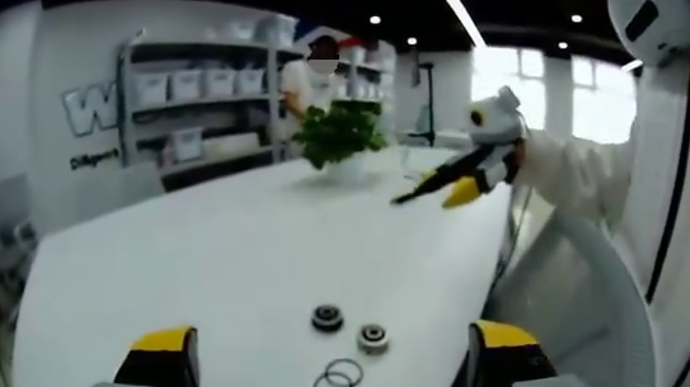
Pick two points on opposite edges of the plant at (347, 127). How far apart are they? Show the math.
Actual size: about 29.8 cm
Edges: (300, 143), (376, 118)
Size in the image = sqrt((376 - 300)^2 + (143 - 118)^2) = 80 px
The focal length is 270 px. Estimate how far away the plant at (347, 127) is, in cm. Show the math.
Depth = focal length * actual size / size in the image = 270 * 29.8 / 80 = 100.6 cm
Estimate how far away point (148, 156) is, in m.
2.23
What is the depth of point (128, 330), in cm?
30.1
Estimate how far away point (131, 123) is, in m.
1.61
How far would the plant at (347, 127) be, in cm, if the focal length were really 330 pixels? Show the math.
Depth = focal length * actual size / size in the image = 330 * 29.8 / 80 = 122.9 cm
